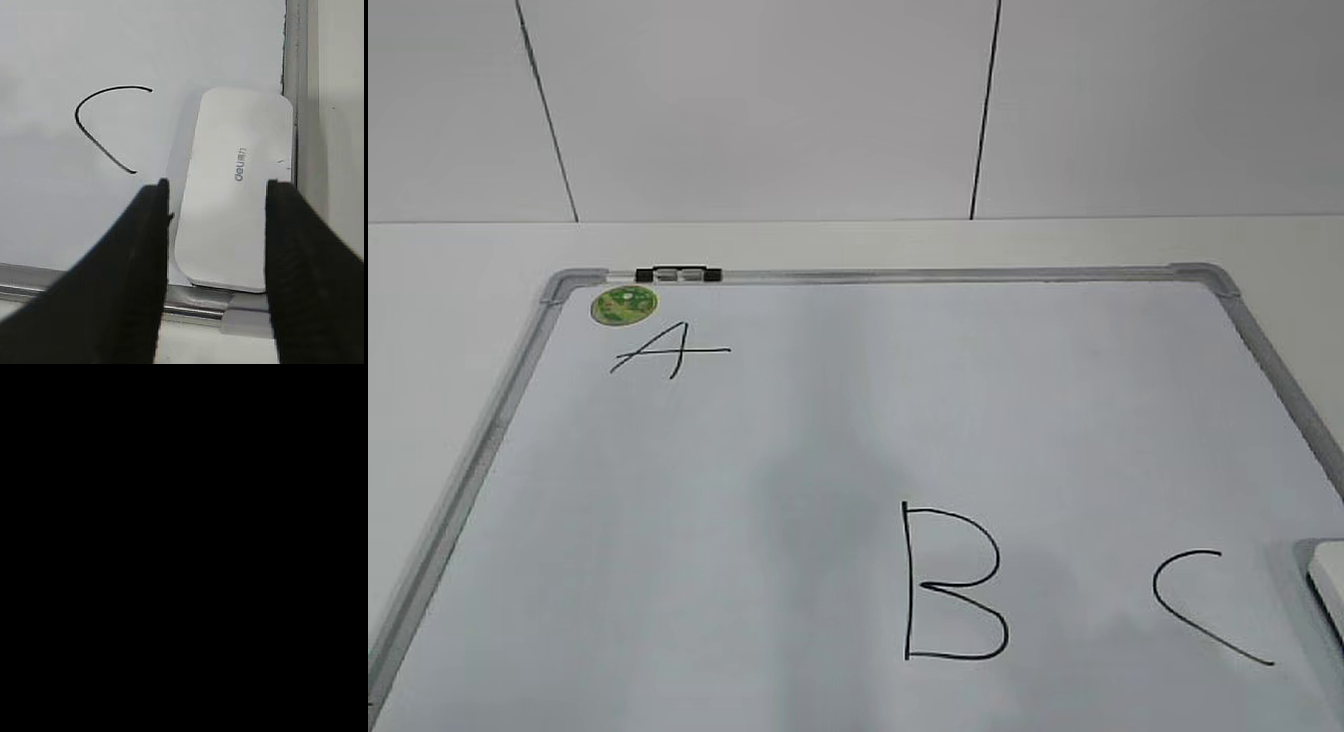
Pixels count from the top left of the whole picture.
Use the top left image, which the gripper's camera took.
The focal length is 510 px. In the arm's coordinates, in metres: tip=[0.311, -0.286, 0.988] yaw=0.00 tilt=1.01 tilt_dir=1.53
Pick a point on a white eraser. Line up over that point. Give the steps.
White eraser: at (234, 180)
Going straight down, the gripper lands at: (191, 348)
Offset right in the image ≈ 0.023 m
Offset up in the image ≈ 0.083 m
Image right, in the arm's axes = (cos(yaw), sin(yaw)) = (cos(0.00), sin(0.00)) = (1.000, 0.000)
Image up, in the arm's axes = (-sin(yaw), cos(yaw)) = (0.000, 1.000)
Move = offset right · image right + offset up · image up = 0.023 · (1.000, 0.000) + 0.083 · (0.000, 1.000) = (0.023, 0.083) m
Target = tip + move = (0.311, -0.286) + (0.023, 0.083) = (0.334, -0.203) m
Length of the move = √(0.023² + 0.083²) = 0.086 m
Lined up already (within 0.02 m)? 0.086 ≥ 0.02, so no
